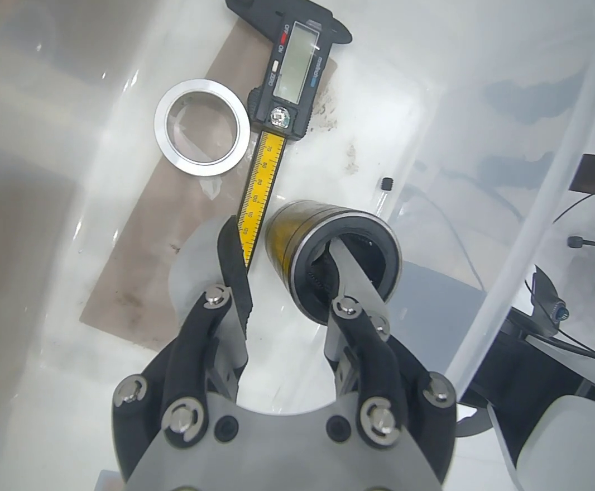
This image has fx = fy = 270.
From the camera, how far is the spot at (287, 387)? That's 19.9 cm.
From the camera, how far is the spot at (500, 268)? That's 10.6 cm.
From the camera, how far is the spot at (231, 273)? That's 10.6 cm.
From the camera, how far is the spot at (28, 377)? That's 15.1 cm.
